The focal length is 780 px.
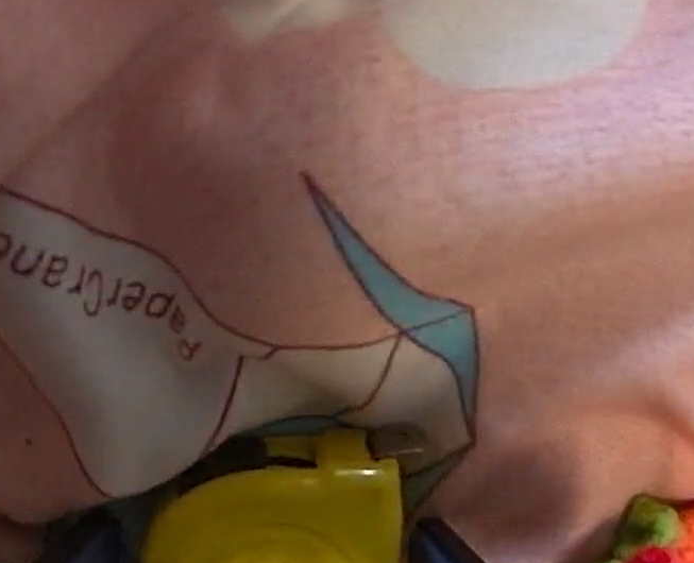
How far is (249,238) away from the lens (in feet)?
0.359

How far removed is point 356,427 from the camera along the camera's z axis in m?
0.133

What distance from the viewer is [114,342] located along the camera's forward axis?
11.5 centimetres

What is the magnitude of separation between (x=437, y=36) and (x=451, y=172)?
0.018m

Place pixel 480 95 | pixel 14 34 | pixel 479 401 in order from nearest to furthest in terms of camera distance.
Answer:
1. pixel 14 34
2. pixel 480 95
3. pixel 479 401

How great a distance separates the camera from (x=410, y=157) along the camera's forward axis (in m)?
0.104

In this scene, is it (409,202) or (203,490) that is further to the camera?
(203,490)

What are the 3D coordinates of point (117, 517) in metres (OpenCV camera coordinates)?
(-0.040, 0.042, 0.133)

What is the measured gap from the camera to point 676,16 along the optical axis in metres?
0.103

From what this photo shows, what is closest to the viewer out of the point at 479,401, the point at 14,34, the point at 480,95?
the point at 14,34

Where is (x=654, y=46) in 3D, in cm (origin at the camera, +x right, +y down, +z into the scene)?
(4.3, -3.3, 10.3)

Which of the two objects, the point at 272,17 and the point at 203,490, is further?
the point at 203,490

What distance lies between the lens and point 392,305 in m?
0.114

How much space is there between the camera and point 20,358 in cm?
11.1

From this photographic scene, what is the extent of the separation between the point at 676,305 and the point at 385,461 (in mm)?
54

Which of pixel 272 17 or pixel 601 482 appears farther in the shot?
pixel 601 482

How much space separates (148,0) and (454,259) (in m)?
0.053

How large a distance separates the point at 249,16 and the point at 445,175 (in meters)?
0.035

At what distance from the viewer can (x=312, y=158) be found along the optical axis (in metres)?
0.105

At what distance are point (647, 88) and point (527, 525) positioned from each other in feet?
0.267

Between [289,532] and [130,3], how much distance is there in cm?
9.1

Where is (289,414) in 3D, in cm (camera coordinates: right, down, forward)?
(-0.9, 2.2, 13.0)

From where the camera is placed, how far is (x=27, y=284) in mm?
106
